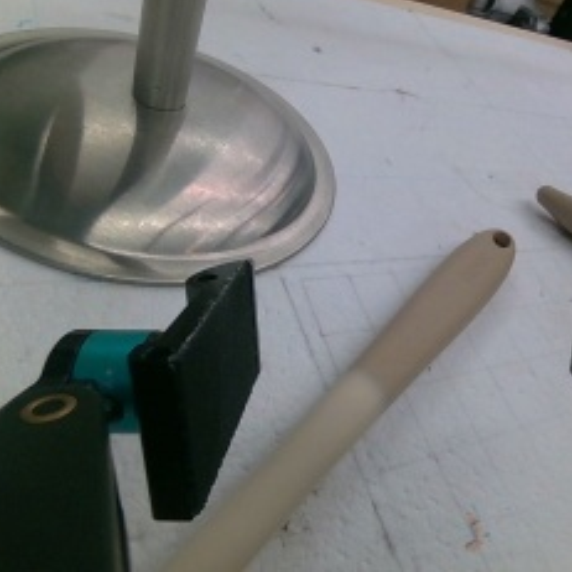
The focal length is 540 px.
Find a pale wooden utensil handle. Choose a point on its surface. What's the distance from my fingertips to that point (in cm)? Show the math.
Where the fingertips would meet: at (415, 304), depth ≈ 11.2 cm
Pale wooden utensil handle: at (456, 293), depth ≈ 19.2 cm
Ahead = object depth − fingertip depth = 19.2 − 11.2 = 8.0 cm
Right of the fingertips ≈ 2.2 cm
Down from the fingertips ≈ 0.1 cm
Total distance = √(ahead² + right² + down²) = √(8.0² + 2.2² + 0.1²) = 8.3 cm
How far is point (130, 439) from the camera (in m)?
0.114
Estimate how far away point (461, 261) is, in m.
0.207
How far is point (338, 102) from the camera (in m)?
0.281
